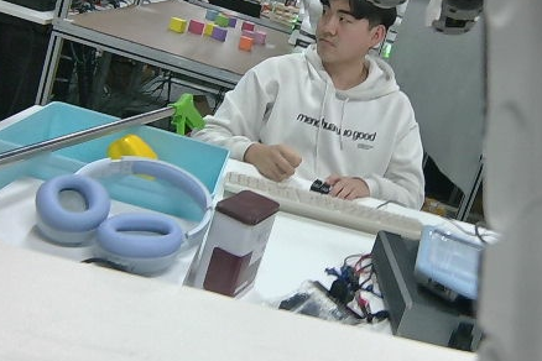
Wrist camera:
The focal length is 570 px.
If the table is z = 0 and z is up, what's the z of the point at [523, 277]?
About 30.6 centimeters
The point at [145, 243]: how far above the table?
About 3.2 centimeters
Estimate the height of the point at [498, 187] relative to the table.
About 31.5 centimeters
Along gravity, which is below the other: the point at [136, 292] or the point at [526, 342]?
The point at [136, 292]
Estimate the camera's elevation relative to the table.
About 33.2 centimeters
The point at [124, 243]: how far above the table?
About 2.9 centimeters
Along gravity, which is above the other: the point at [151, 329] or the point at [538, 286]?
The point at [538, 286]
